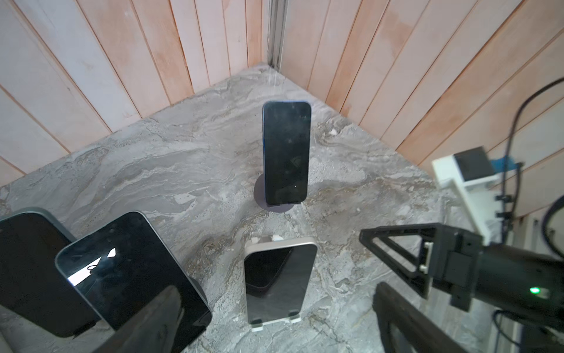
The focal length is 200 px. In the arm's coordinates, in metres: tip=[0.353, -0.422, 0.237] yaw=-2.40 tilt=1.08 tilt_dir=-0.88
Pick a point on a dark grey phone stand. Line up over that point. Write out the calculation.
Dark grey phone stand: pixel (257, 191)
Going straight down, the gripper lands at: (260, 317)
Gap right in the picture ≈ -0.013 m
Gap up in the picture ≈ 0.189 m
Picture right, in the arm's axes = (cos(yaw), sin(yaw)) = (cos(-2.40), sin(-2.40)) = (-0.737, -0.675)
Picture up, in the arm's axes = (-sin(yaw), cos(yaw)) = (0.675, -0.737)
Move = gap right · picture right + gap up · picture up = -0.013 · (-0.737, -0.675) + 0.189 · (0.675, -0.737) = (0.137, -0.131) m
Target = tip + move = (0.353, -0.422) + (0.137, -0.131) = (0.490, -0.553) m
Length of the move = √(0.137² + (-0.131)²) = 0.190 m
Lined up to begin with (within 0.02 m)? 0.190 ≥ 0.02, so no
